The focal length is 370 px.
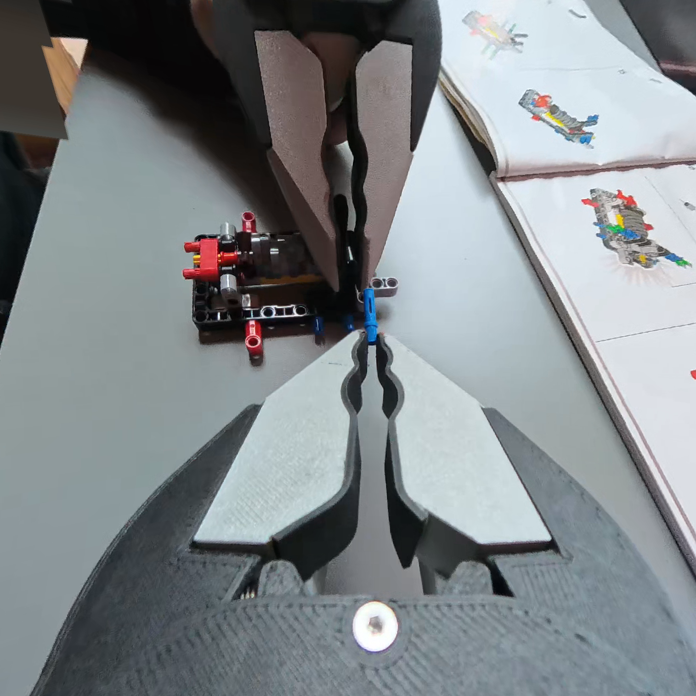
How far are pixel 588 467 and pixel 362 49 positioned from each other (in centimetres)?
22.1

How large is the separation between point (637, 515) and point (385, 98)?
21.8cm

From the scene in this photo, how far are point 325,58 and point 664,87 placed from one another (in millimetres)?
309

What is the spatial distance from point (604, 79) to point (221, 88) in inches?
12.29

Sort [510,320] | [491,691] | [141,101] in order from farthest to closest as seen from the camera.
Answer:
[141,101], [510,320], [491,691]

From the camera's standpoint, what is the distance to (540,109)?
29.0cm

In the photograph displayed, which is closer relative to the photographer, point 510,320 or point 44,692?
point 44,692

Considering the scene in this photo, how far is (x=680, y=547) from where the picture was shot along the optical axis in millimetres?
151

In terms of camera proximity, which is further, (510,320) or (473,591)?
(510,320)

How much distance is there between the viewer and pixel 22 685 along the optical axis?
12.8 centimetres

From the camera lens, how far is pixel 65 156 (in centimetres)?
25.2

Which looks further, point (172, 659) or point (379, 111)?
point (379, 111)

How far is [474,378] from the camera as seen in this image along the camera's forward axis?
7.37 inches

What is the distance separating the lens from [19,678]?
0.424 ft

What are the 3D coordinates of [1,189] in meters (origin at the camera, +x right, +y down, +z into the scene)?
(-0.206, -0.093, 0.248)

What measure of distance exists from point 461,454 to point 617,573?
0.109 feet

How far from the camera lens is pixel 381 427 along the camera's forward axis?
17.4cm

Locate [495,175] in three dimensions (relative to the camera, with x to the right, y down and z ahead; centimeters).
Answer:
(10.3, -11.6, 25.4)

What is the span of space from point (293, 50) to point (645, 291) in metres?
0.225

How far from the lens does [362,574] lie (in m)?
0.144

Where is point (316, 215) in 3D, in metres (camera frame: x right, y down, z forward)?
(-0.012, -0.056, 0.167)

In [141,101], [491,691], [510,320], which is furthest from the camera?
[141,101]

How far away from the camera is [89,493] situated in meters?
0.159
